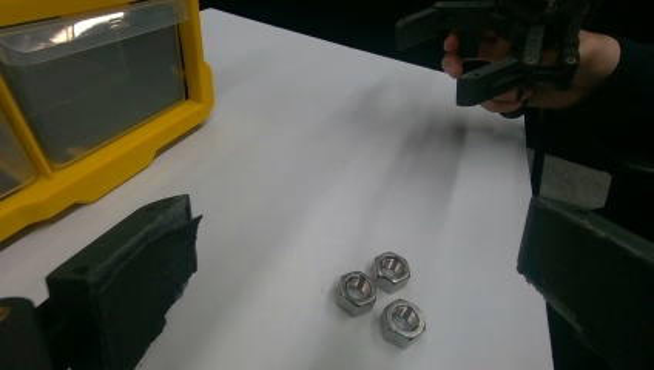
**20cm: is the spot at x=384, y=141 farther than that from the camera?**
yes

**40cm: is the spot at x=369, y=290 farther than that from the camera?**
no

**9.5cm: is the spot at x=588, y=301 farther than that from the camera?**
no

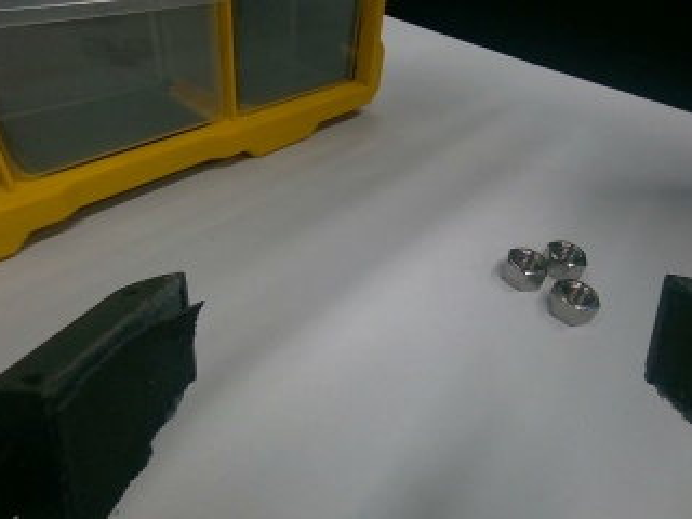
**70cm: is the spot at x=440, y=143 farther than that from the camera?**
no

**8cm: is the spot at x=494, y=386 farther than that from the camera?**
yes

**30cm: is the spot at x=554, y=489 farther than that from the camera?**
no

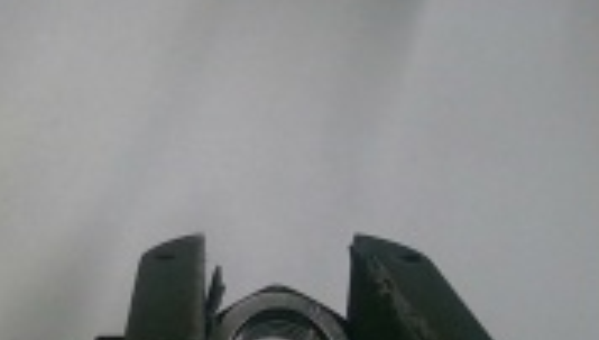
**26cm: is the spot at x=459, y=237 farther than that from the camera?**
no

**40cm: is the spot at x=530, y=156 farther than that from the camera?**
no

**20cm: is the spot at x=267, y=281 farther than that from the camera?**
no

